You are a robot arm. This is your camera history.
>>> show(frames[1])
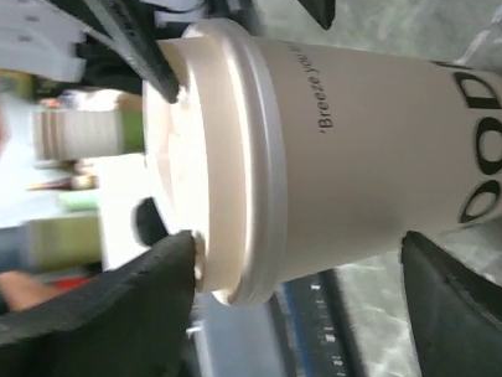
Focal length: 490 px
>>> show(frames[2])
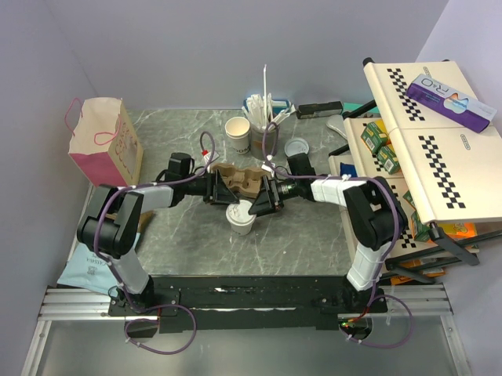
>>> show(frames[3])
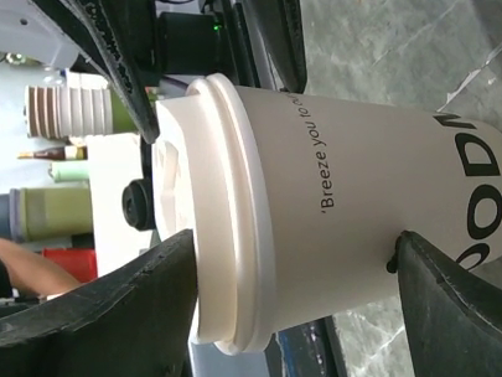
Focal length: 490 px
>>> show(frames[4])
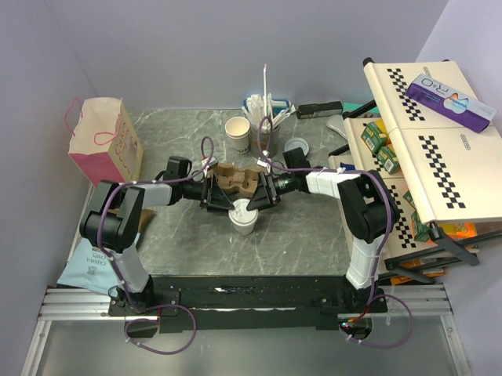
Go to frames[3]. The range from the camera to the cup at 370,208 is 138 millimetres.
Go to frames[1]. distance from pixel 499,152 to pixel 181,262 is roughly 108 millimetres
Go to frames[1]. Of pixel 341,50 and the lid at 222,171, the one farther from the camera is pixel 341,50.
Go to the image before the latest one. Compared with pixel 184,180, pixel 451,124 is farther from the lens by 29 millimetres.
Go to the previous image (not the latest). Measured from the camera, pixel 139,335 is 103 millimetres away.
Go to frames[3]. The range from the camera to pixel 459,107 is 200 millimetres.
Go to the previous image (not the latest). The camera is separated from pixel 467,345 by 79 millimetres.
